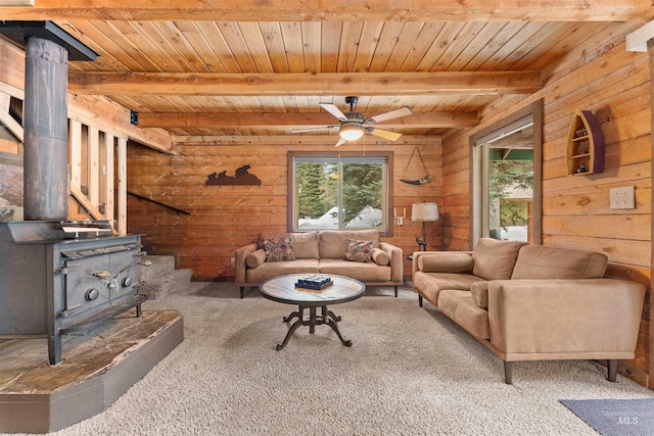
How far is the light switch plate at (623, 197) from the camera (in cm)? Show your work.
Edges: (609, 197), (635, 197)
Physical size ≈ 17.7 cm
Size in pixels = 635 − 609 = 26 px
Focal length ≈ 300 px
Depth = focal length × physical size ÷ size in pixels = 300 × 17.7 ÷ 26 = 204.2 cm
